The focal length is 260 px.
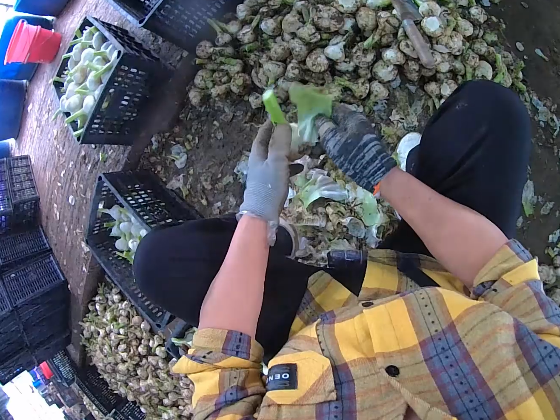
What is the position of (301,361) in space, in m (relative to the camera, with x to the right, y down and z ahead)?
(0.018, 0.141, 0.215)

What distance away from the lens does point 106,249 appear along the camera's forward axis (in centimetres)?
82.6

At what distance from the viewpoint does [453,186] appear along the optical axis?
26.8cm

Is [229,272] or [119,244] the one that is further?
[119,244]

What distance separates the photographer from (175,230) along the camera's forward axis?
0.334m

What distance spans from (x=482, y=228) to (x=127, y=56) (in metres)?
0.818

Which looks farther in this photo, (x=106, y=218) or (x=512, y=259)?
(x=106, y=218)

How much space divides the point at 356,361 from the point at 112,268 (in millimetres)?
876

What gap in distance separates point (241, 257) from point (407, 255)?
0.235 m

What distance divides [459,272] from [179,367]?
36.4 centimetres

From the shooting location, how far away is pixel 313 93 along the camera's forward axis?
0.295 m

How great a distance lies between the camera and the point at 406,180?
26.8 cm

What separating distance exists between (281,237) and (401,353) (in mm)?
418

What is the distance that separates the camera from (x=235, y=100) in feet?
2.447

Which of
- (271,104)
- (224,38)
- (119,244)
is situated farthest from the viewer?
(119,244)

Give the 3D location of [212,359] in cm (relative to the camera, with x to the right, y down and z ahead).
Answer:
(-8.0, 16.8, 25.7)

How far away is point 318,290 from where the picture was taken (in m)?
0.383

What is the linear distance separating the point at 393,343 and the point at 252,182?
241 millimetres

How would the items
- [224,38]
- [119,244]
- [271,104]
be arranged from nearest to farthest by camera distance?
[271,104] → [224,38] → [119,244]

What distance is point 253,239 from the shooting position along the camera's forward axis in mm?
313

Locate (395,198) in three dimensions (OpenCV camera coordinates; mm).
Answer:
(129, -13, 274)

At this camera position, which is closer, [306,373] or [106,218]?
[306,373]

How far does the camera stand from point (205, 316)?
0.989 feet
